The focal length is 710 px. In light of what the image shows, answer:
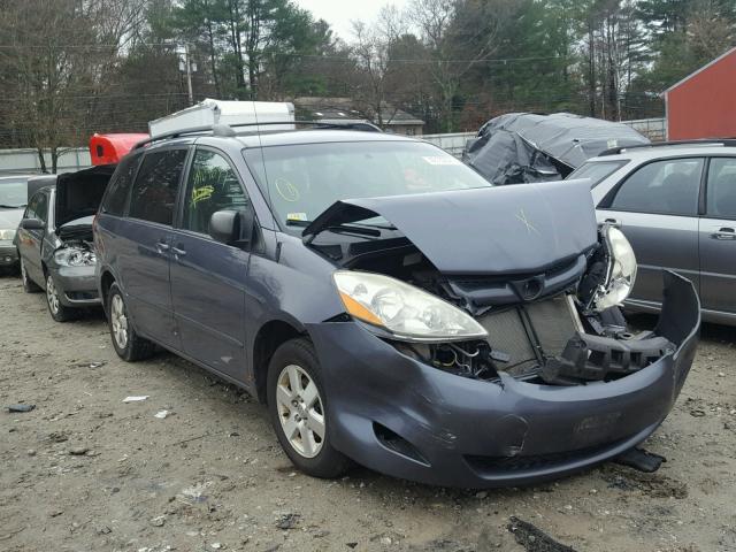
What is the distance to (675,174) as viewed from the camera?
5.92 meters

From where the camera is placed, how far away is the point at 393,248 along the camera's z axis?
10.8 feet

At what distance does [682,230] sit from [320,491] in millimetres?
3807

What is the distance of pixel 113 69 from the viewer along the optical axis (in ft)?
107

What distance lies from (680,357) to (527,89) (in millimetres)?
52180

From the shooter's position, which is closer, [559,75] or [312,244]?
[312,244]

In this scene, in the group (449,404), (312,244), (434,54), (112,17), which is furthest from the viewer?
(434,54)

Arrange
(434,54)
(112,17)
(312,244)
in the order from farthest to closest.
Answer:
(434,54) → (112,17) → (312,244)

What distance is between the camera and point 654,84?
173 feet

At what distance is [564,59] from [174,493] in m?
54.6

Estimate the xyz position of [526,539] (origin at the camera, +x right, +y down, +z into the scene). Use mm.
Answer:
(645, 1077, 2908)

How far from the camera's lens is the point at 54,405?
508cm

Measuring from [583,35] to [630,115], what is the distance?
7129mm

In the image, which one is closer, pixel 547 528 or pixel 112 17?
pixel 547 528

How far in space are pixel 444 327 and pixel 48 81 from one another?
31.7m

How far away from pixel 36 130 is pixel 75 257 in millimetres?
26041

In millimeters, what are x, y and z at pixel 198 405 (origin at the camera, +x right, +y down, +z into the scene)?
(-1151, 878, 4836)

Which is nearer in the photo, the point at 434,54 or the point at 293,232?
the point at 293,232

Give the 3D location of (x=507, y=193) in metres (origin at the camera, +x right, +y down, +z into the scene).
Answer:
(0.66, -0.39, 3.39)

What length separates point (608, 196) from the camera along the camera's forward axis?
20.8 feet

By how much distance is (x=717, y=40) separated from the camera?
1793 inches

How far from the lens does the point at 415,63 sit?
49000 mm

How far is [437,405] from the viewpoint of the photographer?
9.31ft
